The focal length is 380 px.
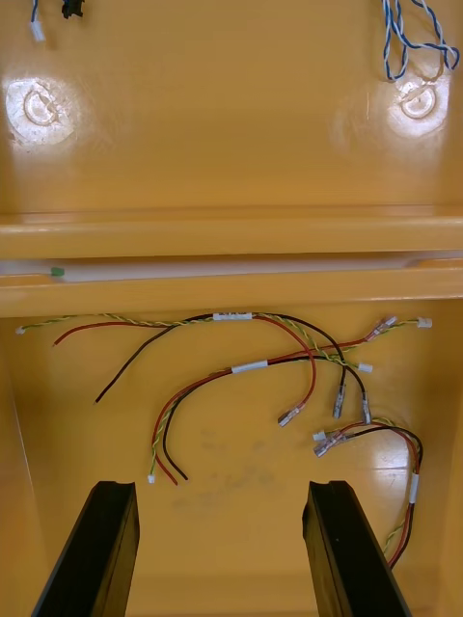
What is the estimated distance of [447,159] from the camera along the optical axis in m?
0.213

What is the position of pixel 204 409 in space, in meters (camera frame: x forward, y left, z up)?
(0.252, 0.013, -0.067)

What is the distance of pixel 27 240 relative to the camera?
6.34 inches

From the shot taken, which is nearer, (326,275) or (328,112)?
(326,275)

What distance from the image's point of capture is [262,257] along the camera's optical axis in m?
0.171

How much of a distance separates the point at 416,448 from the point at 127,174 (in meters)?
0.257

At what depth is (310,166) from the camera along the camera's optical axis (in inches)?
8.38

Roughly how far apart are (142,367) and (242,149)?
0.144m

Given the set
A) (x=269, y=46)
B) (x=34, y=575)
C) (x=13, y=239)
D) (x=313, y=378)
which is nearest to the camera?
(x=13, y=239)

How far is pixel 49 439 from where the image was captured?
0.845 feet

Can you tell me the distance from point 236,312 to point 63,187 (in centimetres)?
12.3

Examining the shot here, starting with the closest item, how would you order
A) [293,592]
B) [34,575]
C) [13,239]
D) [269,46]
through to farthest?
[13,239] → [269,46] → [34,575] → [293,592]

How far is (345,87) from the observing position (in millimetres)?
202

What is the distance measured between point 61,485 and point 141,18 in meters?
0.293

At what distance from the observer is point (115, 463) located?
262mm

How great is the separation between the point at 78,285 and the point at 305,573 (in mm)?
276

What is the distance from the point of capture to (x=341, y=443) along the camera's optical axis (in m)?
0.259

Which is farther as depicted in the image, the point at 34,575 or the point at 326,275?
the point at 34,575

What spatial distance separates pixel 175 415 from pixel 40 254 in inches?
5.44

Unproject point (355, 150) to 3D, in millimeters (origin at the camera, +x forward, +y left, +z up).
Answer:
(211, -74, 88)

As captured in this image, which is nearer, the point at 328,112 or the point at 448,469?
the point at 328,112

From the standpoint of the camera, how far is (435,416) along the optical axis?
25.4 centimetres

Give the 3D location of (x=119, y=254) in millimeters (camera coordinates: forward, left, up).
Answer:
(162, 44, 23)
